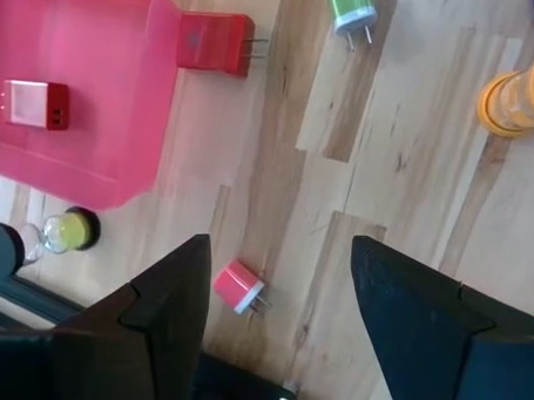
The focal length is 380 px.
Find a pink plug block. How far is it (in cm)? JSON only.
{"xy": [241, 285], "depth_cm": 31.4}
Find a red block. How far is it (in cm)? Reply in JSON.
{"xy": [215, 43], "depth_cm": 30.0}
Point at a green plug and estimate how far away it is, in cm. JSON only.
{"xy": [347, 0], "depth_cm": 26.1}
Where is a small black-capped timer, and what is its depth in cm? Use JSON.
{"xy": [41, 236], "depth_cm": 33.6}
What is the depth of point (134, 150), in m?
0.309
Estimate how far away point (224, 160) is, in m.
0.336
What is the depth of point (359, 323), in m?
0.314
